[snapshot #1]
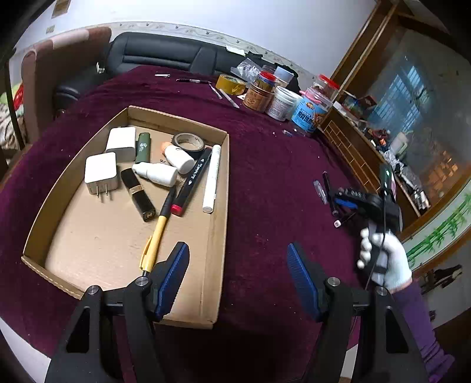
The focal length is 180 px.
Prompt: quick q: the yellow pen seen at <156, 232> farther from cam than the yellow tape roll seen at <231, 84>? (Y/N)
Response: N

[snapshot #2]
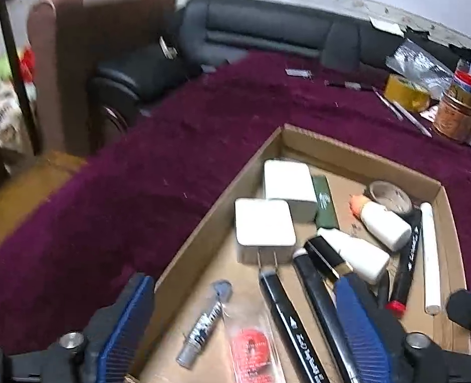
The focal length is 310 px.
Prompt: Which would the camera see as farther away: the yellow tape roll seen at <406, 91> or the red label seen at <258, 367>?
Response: yellow tape roll

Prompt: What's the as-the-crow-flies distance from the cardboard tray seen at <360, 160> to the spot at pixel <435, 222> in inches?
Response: 4.2

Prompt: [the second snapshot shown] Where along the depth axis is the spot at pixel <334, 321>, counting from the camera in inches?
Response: 6.9

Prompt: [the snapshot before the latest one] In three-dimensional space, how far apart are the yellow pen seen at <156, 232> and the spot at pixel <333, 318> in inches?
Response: 7.0

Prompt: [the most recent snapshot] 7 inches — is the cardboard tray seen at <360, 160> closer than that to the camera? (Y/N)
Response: N

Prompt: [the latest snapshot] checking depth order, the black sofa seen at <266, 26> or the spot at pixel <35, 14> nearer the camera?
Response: spot at pixel <35, 14>

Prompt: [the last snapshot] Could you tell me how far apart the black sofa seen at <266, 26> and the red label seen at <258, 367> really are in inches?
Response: 60.1

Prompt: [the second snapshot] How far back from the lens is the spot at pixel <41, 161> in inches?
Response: 28.3

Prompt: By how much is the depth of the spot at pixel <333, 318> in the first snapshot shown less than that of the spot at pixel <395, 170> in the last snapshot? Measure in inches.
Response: 9.9

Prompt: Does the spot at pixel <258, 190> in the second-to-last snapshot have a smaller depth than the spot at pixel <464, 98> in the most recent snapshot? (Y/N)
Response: Y

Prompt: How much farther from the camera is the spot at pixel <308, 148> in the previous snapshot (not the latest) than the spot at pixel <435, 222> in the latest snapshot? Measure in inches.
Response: 9.6

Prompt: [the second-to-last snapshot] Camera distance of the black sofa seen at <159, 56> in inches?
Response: 38.7

